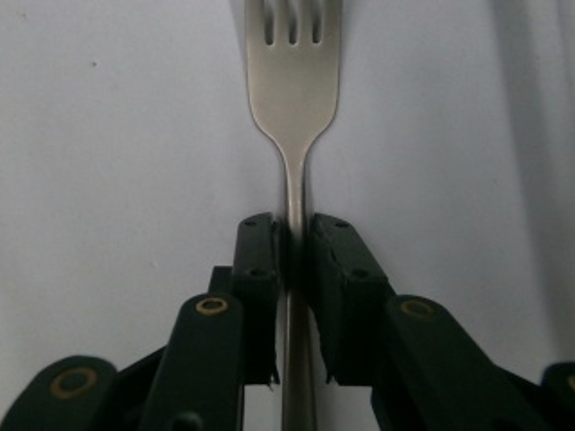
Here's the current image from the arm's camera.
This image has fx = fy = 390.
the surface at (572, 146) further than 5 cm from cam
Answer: yes
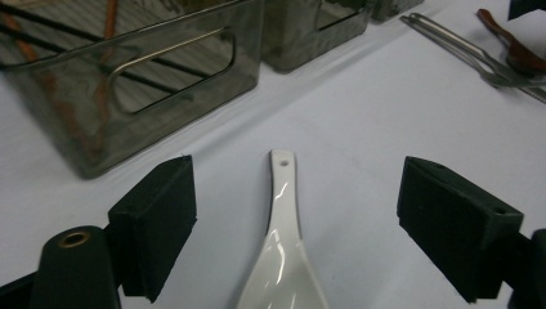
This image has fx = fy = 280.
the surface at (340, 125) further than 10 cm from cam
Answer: yes
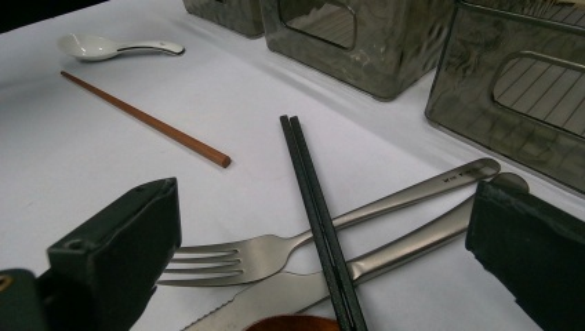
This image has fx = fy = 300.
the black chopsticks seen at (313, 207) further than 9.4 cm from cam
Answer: yes
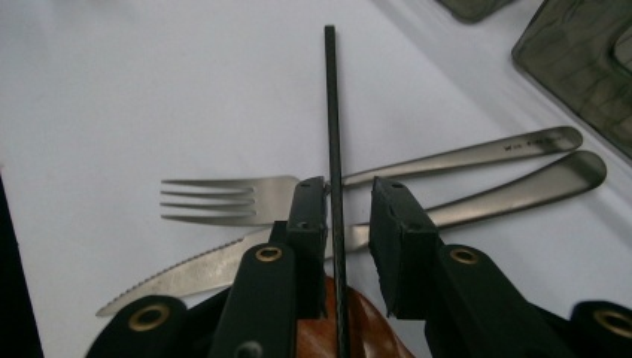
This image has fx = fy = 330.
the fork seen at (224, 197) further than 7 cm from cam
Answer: yes
